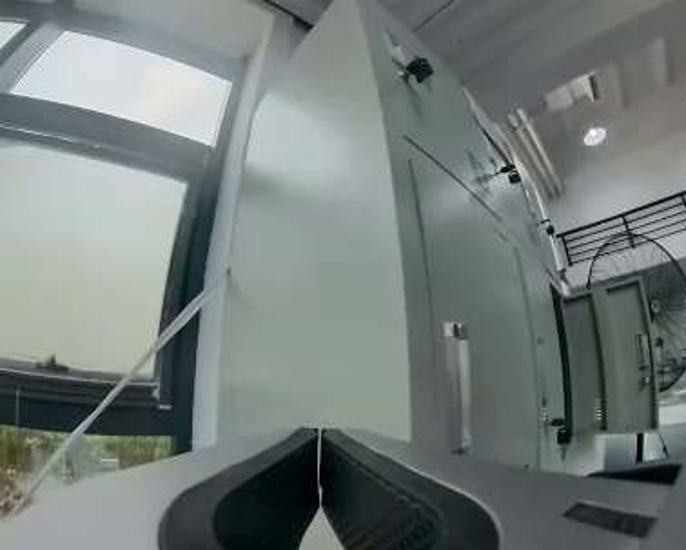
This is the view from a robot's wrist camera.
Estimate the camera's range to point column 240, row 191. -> Depth: 58.3 cm.
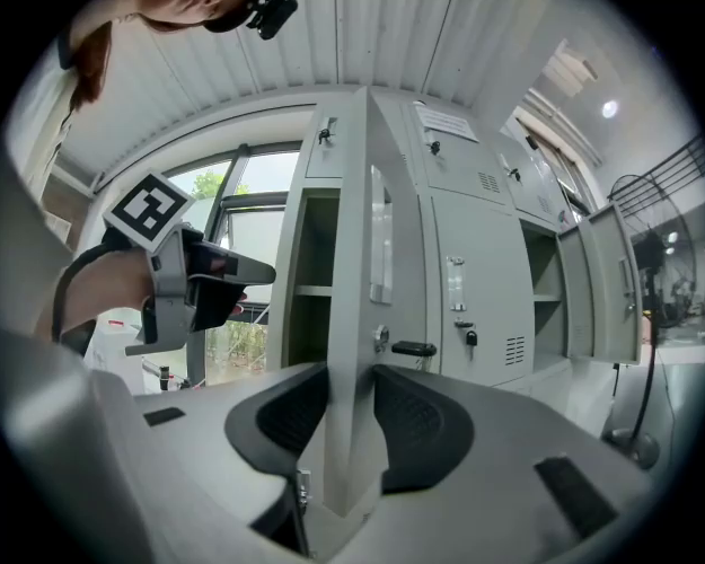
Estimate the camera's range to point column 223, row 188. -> Depth: 108.9 cm.
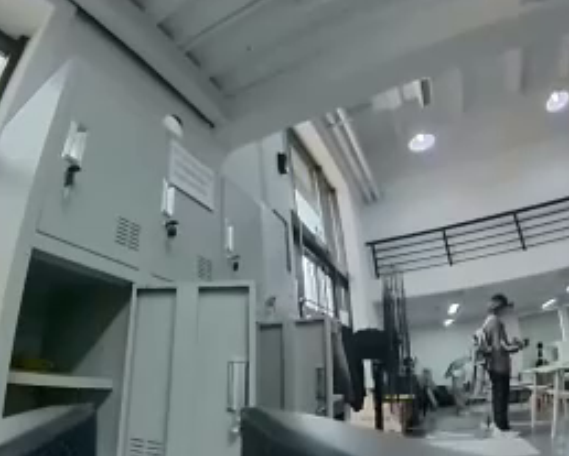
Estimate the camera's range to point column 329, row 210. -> Depth: 652.7 cm.
